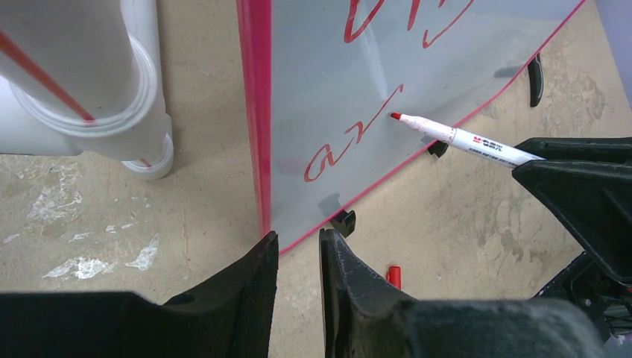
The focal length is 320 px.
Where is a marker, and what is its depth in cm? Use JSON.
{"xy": [510, 156], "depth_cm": 16.3}
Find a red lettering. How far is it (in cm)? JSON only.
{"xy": [426, 44], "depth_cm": 13.9}
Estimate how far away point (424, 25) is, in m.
0.12
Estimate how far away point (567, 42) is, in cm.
51.4
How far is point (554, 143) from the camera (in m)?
0.16
